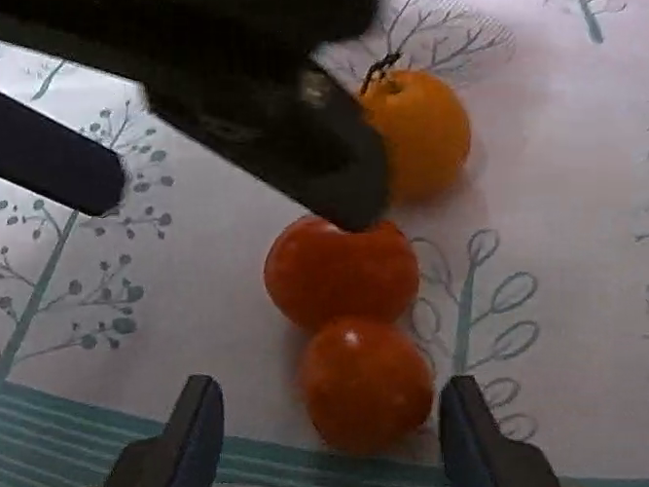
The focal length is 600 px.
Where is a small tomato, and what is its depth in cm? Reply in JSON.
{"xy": [368, 381], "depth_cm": 11.5}
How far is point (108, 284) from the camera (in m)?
0.170
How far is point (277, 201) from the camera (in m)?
0.183
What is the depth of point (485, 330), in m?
0.145
